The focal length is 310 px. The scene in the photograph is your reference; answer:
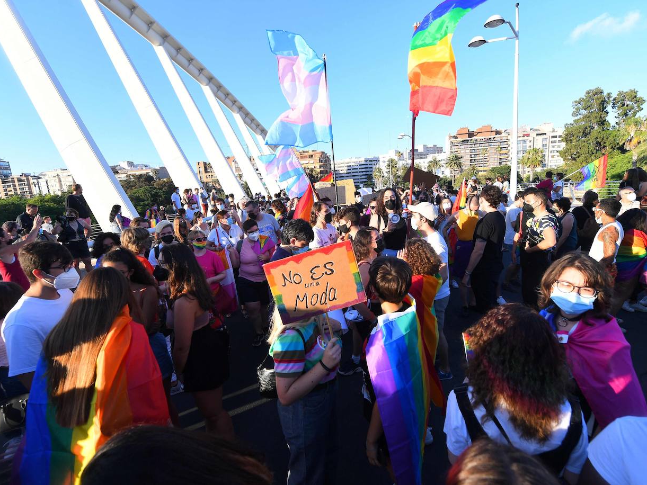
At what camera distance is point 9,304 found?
2501 millimetres

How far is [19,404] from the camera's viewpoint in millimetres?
2143

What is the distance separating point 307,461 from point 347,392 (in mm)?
1585

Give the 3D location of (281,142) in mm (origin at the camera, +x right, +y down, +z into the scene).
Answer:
(-760, -1818, 5681)

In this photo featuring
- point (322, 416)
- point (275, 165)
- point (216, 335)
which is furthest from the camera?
point (275, 165)

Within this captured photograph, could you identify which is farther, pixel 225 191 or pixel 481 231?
pixel 225 191

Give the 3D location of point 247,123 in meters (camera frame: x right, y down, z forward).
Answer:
(-10.69, -16.77, 43.81)

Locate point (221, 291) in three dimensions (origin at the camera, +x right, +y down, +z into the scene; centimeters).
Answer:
(-131, 63, 403)

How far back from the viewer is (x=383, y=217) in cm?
516

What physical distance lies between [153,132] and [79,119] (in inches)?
308

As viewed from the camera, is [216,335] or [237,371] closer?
[216,335]

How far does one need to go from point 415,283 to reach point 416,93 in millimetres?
3606

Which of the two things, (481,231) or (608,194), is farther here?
(608,194)

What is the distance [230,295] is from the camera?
4168 mm

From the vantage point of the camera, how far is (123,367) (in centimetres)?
164

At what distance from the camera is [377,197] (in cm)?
543

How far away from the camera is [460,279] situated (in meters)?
5.40

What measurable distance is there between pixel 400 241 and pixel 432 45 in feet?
10.1

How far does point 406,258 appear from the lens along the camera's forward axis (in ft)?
9.27

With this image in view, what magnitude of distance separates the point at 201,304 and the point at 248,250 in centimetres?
203

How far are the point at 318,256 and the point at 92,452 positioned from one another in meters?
1.46

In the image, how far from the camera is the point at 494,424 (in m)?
1.29

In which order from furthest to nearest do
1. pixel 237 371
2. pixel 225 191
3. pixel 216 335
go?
pixel 225 191
pixel 237 371
pixel 216 335
